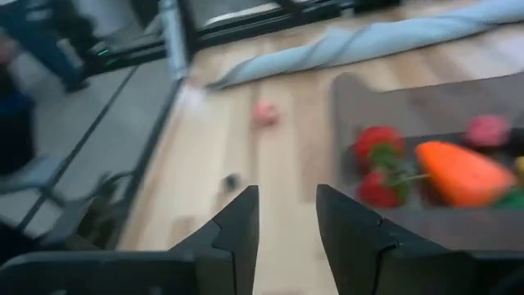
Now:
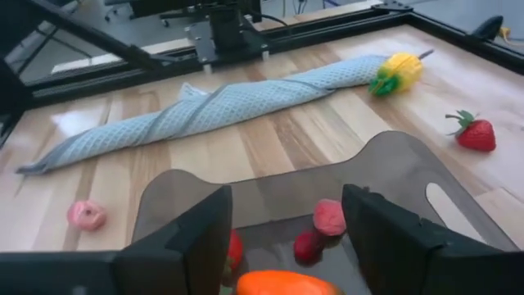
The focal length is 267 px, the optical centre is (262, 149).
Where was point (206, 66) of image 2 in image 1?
[348, 10]
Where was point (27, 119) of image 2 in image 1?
[199, 56]
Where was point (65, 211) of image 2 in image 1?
[244, 112]
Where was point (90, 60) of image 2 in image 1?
[239, 12]
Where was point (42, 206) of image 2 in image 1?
[227, 109]
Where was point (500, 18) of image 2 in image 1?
out of view
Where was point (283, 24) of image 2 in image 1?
out of view
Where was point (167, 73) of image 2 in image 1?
[308, 19]
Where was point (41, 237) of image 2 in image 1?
[232, 127]
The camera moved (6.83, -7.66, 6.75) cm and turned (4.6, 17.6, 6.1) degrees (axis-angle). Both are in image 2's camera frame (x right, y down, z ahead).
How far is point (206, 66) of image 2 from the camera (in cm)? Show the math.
Same point in image 1: (348, 10)
Lens distortion: small
With the camera's turn undone = (348, 10) rotated by (-4.6, -17.6, -6.1) degrees = (249, 38)
Disparity in x = 249 − 206 = 43 px
Pixels from centre = 249 − 262 = -13 px
Depth = (focal length × move right − pixels from centre × move ahead) / disparity = (267 × 6.83 − (-13) × 6.75) / 43 = (1823.61 − (-87.75)) / 43 = 1911.36 / 43 = 44.5 cm
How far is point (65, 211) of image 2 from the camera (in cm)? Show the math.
Same point in image 1: (244, 112)
Lens distortion: small
With the camera's turn undone = (244, 112) rotated by (-4.6, -17.6, -6.1) degrees = (155, 139)
Disparity in x = 155 − 65 = 90 px
Pixels from centre = 155 − 262 = -107 px
Depth = (focal length × move right − pixels from centre × move ahead) / disparity = (267 × 6.83 − (-107) × 6.75) / 90 = (1823.61 − (-722.25)) / 90 = 2545.86 / 90 = 28.3 cm
